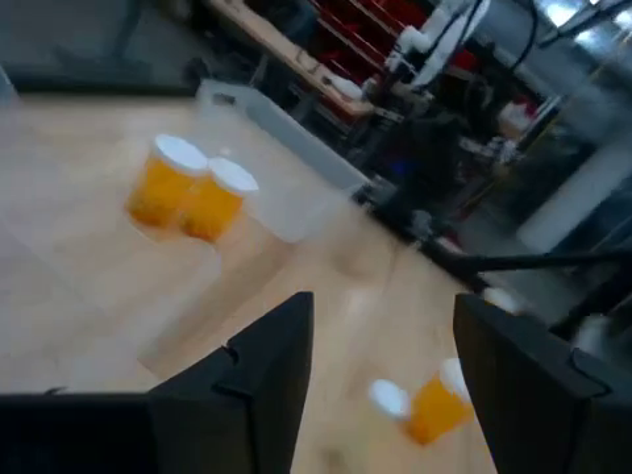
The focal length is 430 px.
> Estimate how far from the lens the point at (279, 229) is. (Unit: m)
0.491 m
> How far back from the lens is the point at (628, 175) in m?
4.060 m
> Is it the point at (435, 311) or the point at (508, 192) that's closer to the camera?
The point at (435, 311)
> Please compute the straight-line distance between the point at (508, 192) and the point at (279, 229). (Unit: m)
4.751 m
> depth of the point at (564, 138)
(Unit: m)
4.281 m
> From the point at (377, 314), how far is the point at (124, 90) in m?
0.392 m
